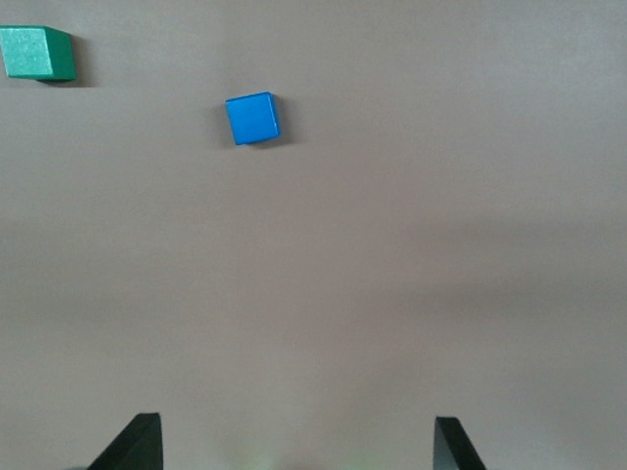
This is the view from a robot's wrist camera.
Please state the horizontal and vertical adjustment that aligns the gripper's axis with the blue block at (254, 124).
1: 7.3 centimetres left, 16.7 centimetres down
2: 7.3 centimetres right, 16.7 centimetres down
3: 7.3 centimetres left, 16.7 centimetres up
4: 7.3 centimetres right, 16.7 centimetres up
3
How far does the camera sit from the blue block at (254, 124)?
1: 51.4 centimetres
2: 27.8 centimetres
1
